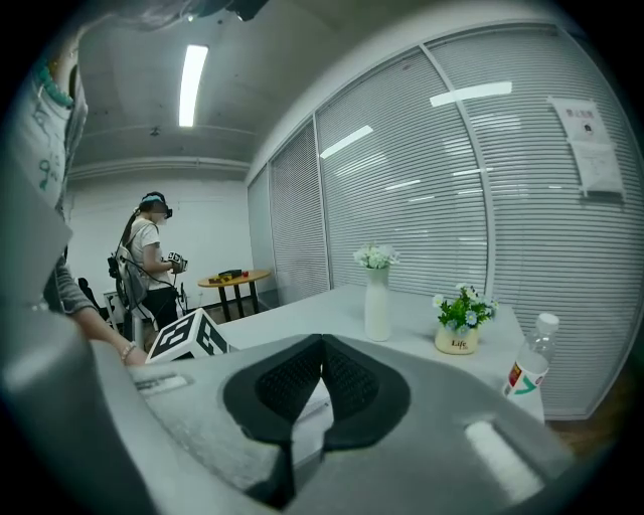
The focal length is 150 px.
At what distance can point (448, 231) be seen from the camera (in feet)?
2.144

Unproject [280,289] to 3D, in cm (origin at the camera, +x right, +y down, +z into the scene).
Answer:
(-63.9, 47.2, 218.3)

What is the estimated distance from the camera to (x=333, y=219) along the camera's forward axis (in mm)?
1241

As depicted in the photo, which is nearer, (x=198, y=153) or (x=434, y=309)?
(x=434, y=309)

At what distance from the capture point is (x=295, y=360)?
0.074 m

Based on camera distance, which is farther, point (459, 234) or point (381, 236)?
point (381, 236)

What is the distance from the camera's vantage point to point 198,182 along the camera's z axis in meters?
2.478

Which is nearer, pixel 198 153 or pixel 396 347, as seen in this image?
pixel 396 347

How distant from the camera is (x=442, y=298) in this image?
12.84 inches

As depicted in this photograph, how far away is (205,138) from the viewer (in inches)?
83.73

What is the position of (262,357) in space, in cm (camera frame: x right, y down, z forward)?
(-3.2, 5.2, 6.7)

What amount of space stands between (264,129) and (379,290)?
10.717ft

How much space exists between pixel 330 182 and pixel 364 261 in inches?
39.24

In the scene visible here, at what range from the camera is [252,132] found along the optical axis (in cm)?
216.5

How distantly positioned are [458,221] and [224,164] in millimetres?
3626

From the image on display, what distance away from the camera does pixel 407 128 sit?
2.258 ft

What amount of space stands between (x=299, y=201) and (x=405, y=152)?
1.120 meters

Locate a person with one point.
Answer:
[149, 264]
